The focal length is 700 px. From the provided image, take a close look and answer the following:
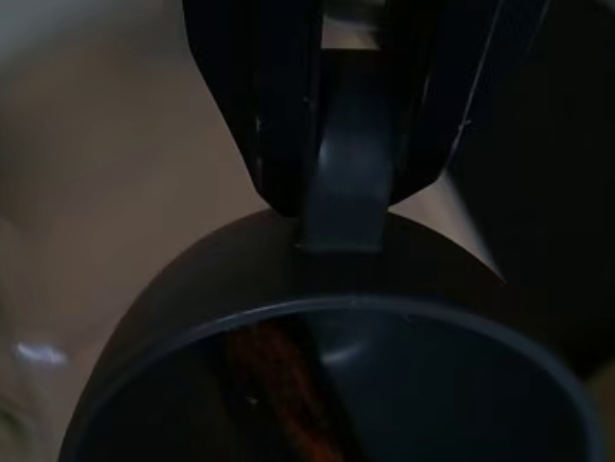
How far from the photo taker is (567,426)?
116mm

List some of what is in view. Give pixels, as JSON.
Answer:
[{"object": "dark cup", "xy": [331, 459]}]

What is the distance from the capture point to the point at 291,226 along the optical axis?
9.7 cm

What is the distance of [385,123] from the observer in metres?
0.08

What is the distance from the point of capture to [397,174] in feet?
0.27

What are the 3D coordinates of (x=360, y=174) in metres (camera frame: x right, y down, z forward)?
(0.006, -0.006, 0.080)

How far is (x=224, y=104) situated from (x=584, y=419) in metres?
0.07

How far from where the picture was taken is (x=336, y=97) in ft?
0.26

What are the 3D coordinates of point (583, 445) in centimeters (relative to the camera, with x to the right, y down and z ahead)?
(4.5, 3.5, 11.3)

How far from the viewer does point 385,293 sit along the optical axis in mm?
83

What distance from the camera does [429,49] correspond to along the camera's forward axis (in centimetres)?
6.8

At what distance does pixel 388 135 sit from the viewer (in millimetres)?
79

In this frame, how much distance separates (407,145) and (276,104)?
0.02 m
